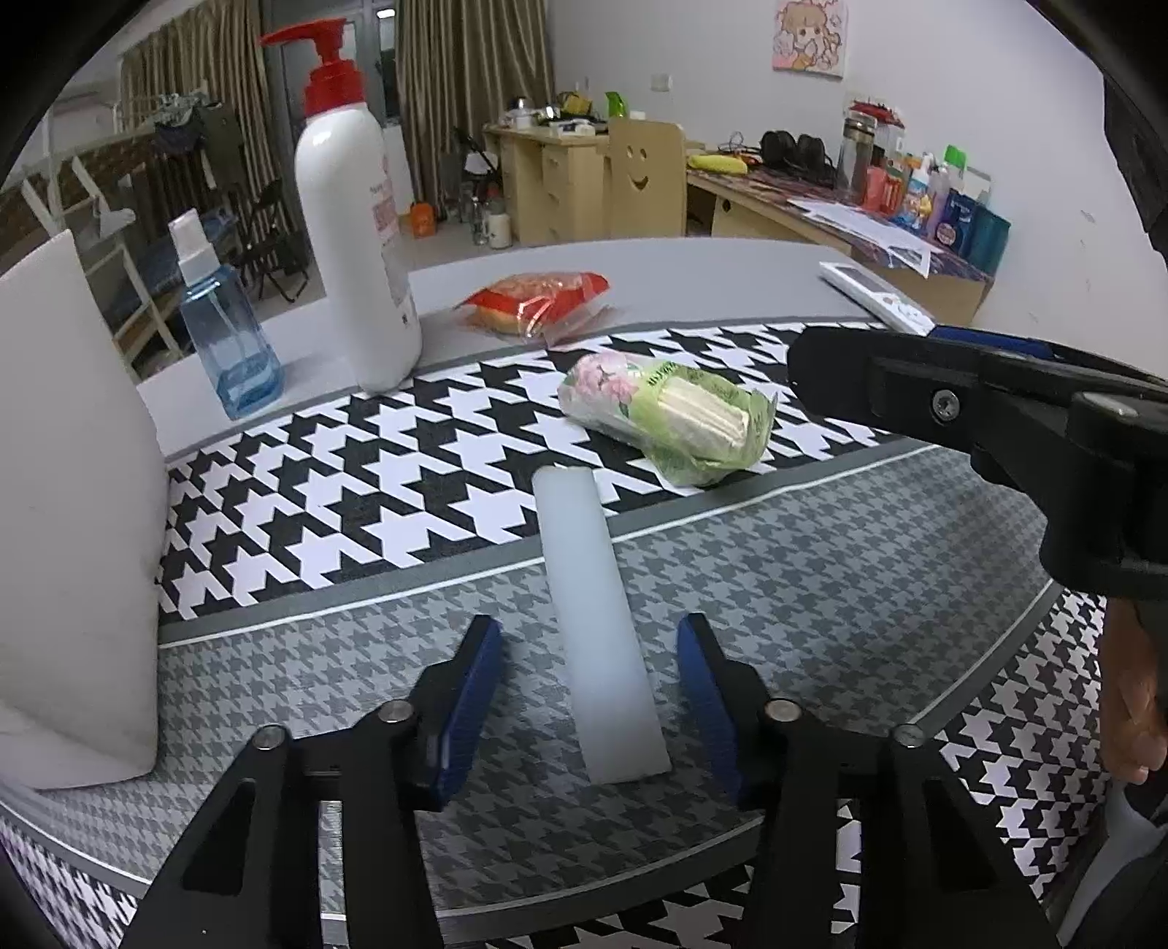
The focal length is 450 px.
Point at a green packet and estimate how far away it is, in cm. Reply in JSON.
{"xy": [678, 416], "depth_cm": 15.2}
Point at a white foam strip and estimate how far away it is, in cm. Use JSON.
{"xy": [596, 621], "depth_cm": 12.6}
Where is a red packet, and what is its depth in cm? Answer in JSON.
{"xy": [536, 303], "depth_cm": 22.3}
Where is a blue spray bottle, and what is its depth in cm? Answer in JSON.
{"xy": [218, 336], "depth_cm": 16.8}
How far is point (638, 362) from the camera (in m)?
0.160
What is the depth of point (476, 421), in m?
0.195
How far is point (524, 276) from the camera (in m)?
0.244
